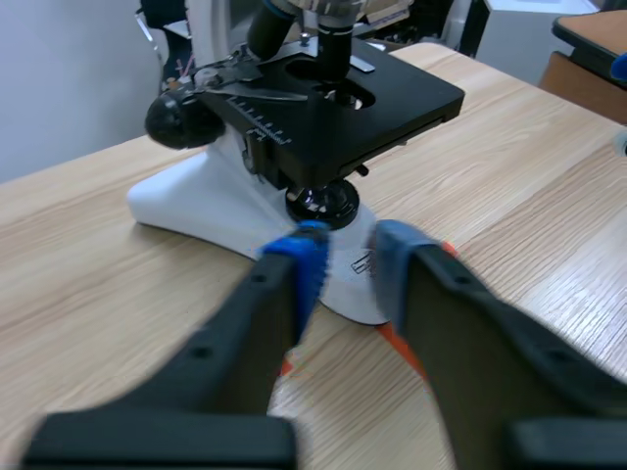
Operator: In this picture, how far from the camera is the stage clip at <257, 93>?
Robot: 25 centimeters from the camera.
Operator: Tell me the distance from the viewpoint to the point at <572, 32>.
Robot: About 92 centimeters.
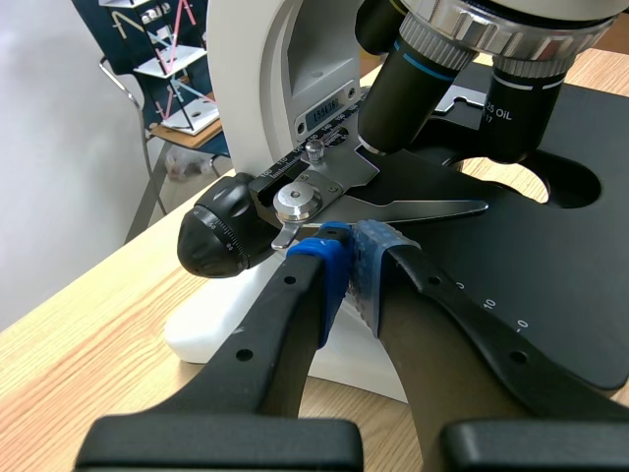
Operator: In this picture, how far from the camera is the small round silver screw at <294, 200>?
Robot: 14 centimeters from the camera.
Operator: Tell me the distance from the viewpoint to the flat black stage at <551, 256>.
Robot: About 12 centimeters.
